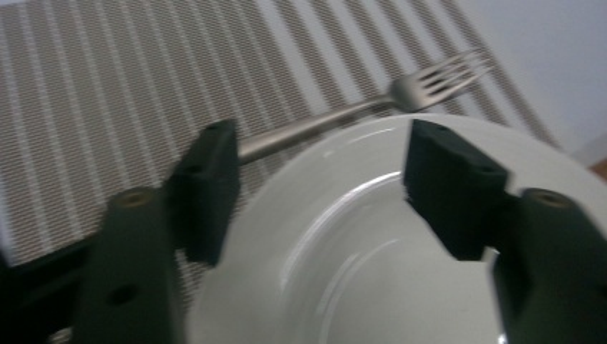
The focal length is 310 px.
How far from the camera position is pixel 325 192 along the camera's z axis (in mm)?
147

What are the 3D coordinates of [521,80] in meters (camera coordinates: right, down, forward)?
(0.142, -0.060, 0.201)

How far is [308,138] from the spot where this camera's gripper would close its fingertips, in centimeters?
6.3

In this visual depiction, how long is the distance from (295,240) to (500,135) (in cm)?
11.0

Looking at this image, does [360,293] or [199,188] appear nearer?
[199,188]

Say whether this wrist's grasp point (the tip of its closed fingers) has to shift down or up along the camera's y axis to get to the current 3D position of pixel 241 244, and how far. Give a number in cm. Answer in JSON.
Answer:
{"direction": "down", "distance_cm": 3.6}

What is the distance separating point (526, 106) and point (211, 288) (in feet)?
0.691

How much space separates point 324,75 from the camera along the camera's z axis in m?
0.184

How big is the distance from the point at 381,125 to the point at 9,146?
0.186m

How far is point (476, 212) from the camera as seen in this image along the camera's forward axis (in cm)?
8.2

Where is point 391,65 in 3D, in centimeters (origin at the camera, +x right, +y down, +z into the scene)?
(5.5, -6.6, 19.2)

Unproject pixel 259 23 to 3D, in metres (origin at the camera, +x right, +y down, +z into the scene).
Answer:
(-0.027, -0.091, 0.190)

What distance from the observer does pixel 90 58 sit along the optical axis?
0.562 ft

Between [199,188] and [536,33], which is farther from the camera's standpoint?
[536,33]

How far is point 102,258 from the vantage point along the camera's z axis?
0.193 feet

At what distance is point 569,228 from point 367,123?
0.343 feet

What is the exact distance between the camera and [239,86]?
17.5cm

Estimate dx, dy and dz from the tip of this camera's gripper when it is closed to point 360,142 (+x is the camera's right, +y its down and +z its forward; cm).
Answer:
(2.4, -1.0, 5.0)

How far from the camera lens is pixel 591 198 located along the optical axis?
141 mm

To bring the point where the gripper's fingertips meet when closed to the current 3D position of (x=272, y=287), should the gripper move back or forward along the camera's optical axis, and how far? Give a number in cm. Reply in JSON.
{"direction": "forward", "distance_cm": 2.0}

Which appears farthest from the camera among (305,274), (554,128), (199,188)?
(554,128)

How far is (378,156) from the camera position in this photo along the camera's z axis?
0.158 m

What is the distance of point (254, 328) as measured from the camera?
4.85 inches

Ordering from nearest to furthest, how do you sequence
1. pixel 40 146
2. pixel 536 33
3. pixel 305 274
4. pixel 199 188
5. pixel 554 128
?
1. pixel 199 188
2. pixel 305 274
3. pixel 40 146
4. pixel 554 128
5. pixel 536 33

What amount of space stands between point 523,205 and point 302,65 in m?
0.142

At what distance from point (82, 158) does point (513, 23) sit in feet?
0.927
